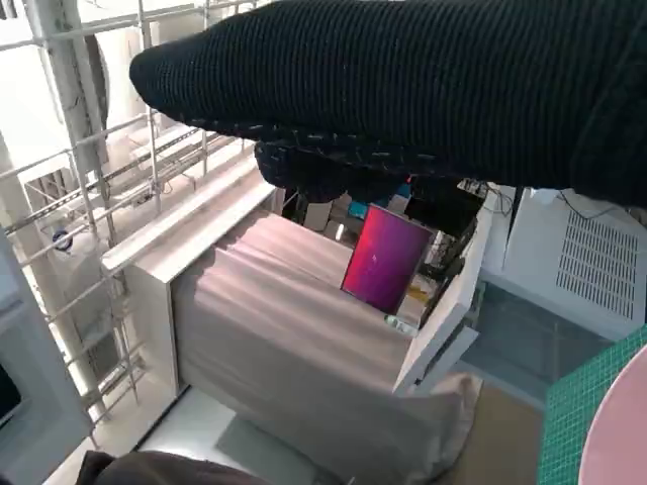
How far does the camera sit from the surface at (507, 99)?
Measured from the camera, the surface at (507, 99) is 2.4 in away.
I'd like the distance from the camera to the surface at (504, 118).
The estimated depth of the surface at (504, 118) from the camera is 2.4 in.
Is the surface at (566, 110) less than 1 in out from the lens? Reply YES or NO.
NO
